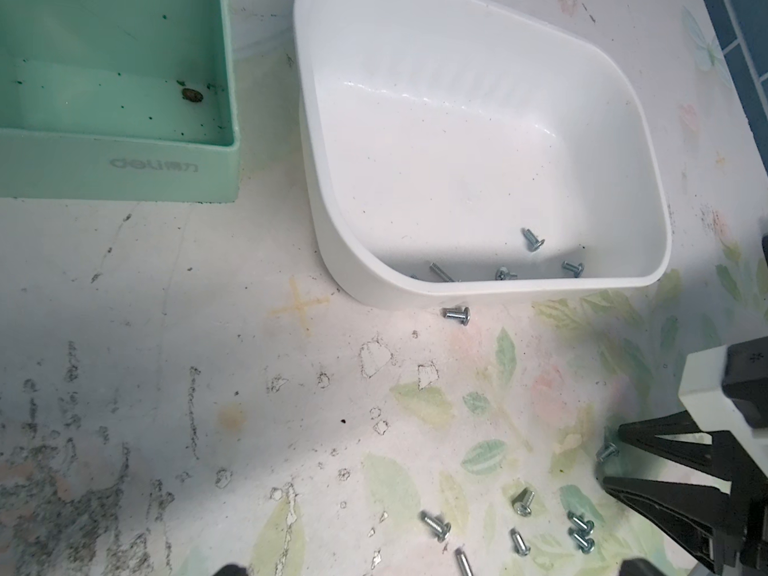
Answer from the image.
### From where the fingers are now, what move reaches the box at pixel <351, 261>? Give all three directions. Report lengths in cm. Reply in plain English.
Estimate: 3.9 centimeters to the left, 4.1 centimeters up and 11.0 centimeters forward.

